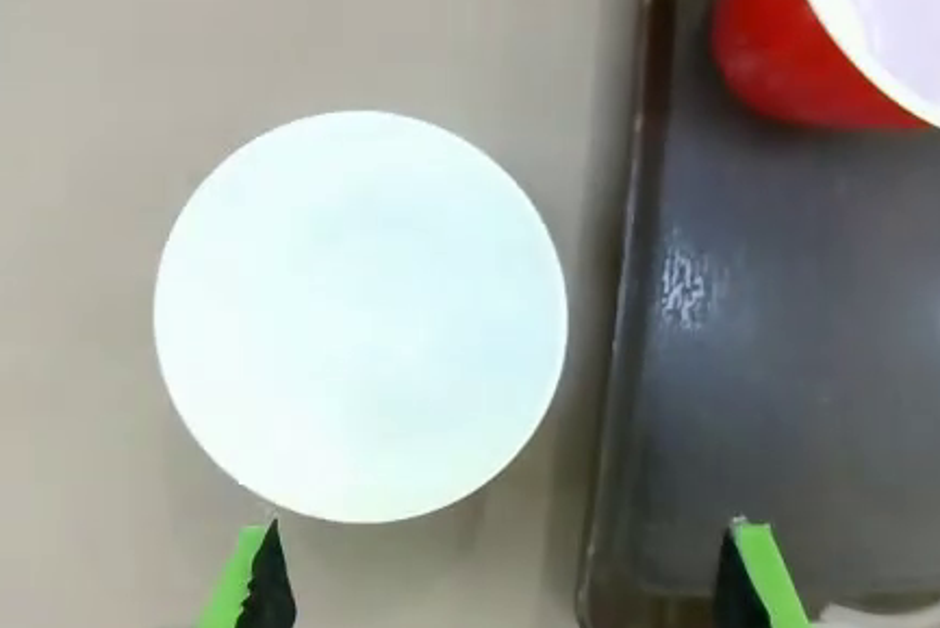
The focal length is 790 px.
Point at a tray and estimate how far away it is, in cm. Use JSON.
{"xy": [873, 379], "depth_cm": 27.4}
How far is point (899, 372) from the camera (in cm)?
27.5
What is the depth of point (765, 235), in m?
0.265
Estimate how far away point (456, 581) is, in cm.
27.3
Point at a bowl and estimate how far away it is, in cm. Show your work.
Location: (359, 316)
Endpoints: (155, 317), (567, 317)
Span in pixels = 567 - 155 = 412 px
Actual span ≈ 11.5 cm
Depth = focal length * actual span / span in pixels = 790 * 11.5 / 412 = 22.1 cm
